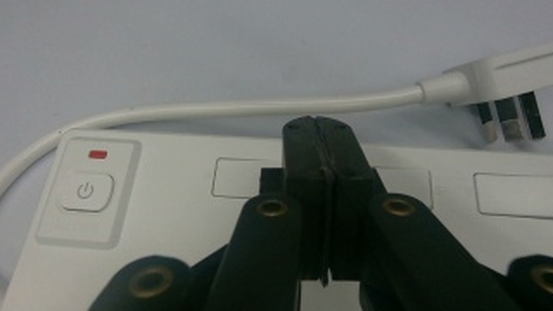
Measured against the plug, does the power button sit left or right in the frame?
Left.
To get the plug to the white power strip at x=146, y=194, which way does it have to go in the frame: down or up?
Down.
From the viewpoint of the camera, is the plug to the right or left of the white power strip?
Right.
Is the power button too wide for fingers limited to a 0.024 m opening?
No.
